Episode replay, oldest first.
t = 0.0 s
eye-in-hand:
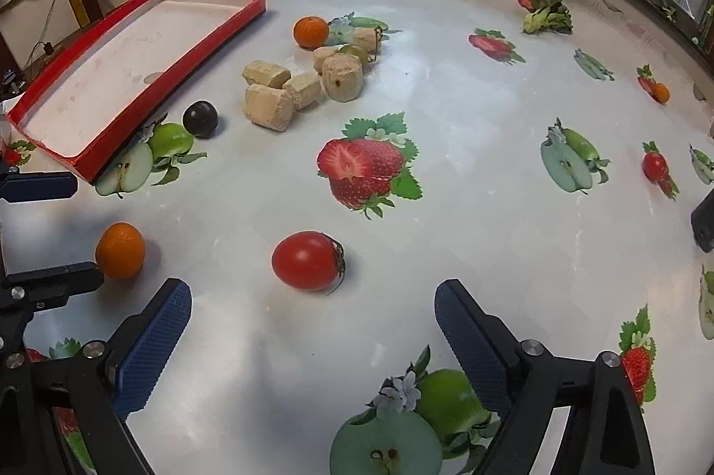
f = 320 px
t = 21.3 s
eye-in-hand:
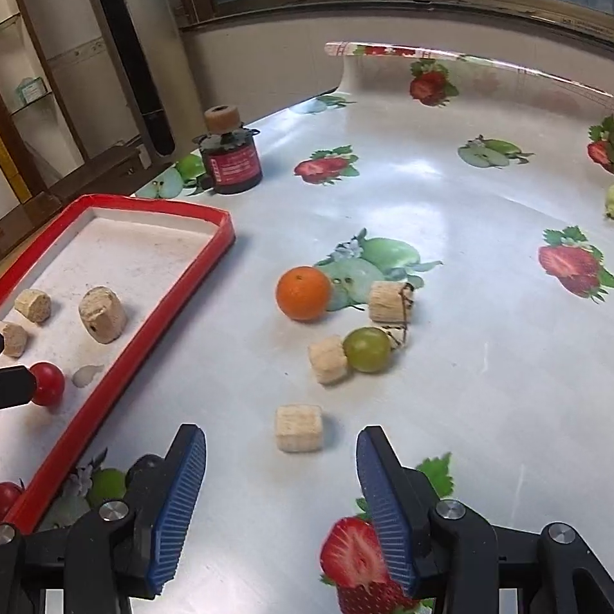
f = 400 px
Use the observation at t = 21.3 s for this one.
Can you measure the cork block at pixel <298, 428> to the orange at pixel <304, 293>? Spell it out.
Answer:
Nine centimetres
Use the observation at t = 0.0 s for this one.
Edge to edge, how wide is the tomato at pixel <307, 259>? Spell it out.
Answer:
Four centimetres
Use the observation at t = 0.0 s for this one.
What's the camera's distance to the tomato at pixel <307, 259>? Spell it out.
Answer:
Fifteen centimetres
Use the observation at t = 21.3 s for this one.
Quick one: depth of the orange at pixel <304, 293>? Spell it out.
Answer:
Twenty-five centimetres
